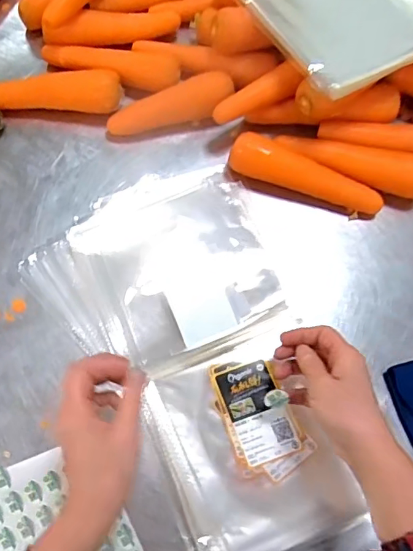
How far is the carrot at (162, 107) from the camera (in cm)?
62.5
